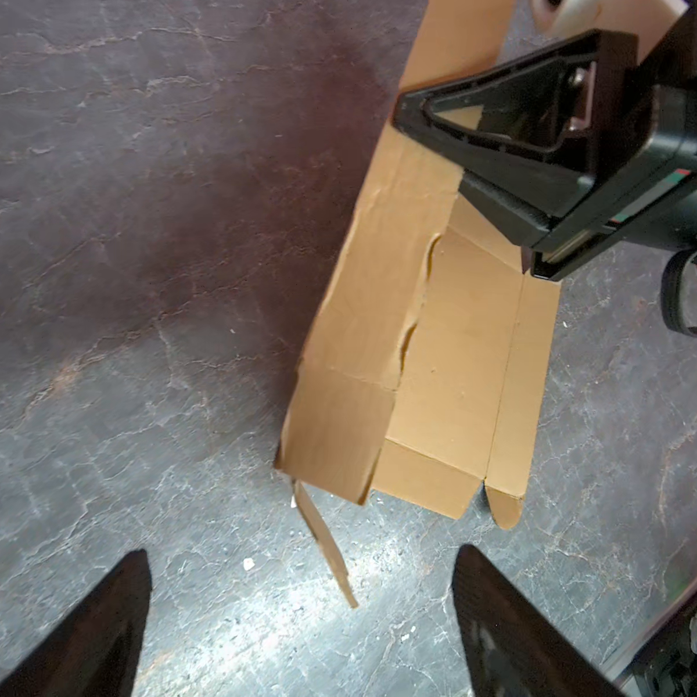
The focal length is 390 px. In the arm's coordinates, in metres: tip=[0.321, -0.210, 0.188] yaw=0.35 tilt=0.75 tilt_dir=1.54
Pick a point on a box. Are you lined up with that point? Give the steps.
Box: at (454, 362)
Going straight down, the gripper lands at: (206, 489)
Offset right in the picture ≈ 0.196 m
Offset up in the picture ≈ 0.088 m
Picture right, in the arm's axes = (cos(yaw), sin(yaw)) = (cos(0.35), sin(0.35)) = (0.939, 0.343)
Picture up, in the arm's axes = (-sin(yaw), cos(yaw)) = (-0.343, 0.939)
Move = offset right * picture right + offset up * picture up = 0.196 * (0.939, 0.343) + 0.088 * (-0.343, 0.939) = (0.154, 0.150) m
Target = tip + move = (0.321, -0.210) + (0.154, 0.150) = (0.475, -0.060) m
Length of the move = sqrt(0.154^2 + 0.150^2) = 0.215 m
Lined up (within 0.02 m)? 0.215 >= 0.02, so no
